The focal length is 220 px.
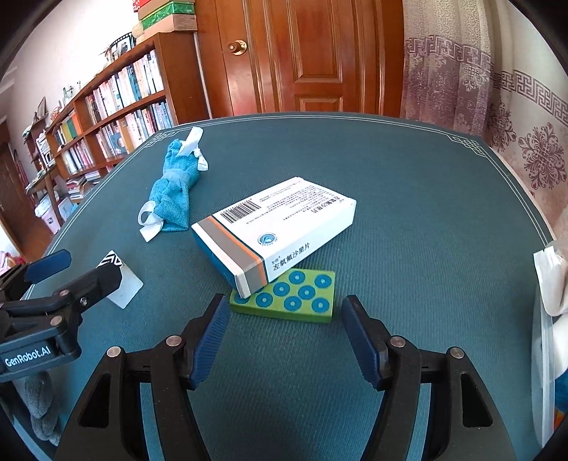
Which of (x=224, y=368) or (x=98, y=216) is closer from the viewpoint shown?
(x=224, y=368)

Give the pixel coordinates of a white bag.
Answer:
[550,284]

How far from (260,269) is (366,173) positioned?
0.546 ft

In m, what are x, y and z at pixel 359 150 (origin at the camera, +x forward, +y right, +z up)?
(0.252, 0.094, 0.115)

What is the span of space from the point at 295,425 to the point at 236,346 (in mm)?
58

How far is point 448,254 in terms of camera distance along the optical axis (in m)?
0.139

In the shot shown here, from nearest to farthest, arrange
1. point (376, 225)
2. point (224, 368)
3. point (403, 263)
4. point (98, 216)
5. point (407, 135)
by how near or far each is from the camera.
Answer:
1. point (224, 368)
2. point (403, 263)
3. point (376, 225)
4. point (98, 216)
5. point (407, 135)

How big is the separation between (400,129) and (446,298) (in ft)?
0.986

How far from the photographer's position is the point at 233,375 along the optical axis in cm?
10.5

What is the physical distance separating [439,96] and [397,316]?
1.585 feet

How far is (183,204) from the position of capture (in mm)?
183

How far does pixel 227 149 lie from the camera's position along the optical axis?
29.0 cm

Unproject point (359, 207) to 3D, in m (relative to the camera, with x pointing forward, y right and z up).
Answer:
(0.183, 0.065, 0.028)

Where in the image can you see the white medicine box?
(280, 227)

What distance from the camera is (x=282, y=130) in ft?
1.029

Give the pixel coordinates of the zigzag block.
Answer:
[124, 284]

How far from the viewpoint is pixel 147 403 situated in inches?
3.51

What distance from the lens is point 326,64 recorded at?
62.7 cm

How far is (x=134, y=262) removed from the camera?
169 millimetres

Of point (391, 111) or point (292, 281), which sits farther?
point (391, 111)
